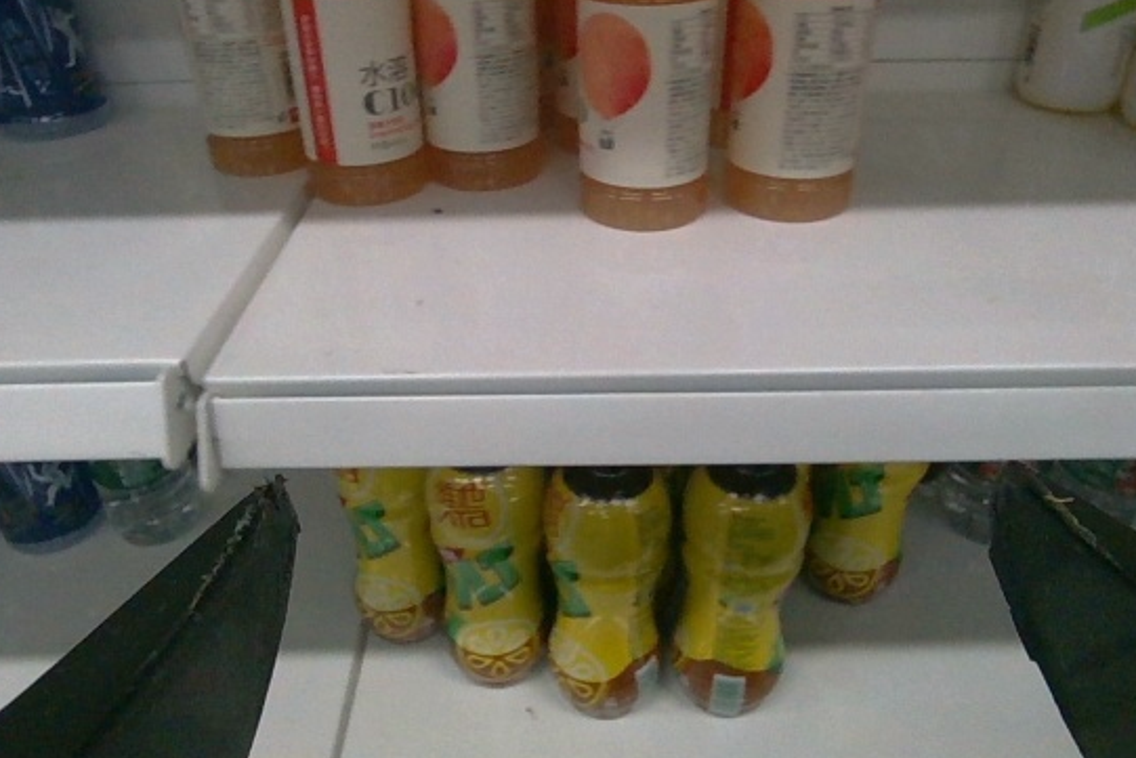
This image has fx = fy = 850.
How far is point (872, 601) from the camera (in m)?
0.578
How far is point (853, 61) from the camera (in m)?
0.374
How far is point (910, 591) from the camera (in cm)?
58.7
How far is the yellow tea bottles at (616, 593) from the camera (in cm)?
45.4
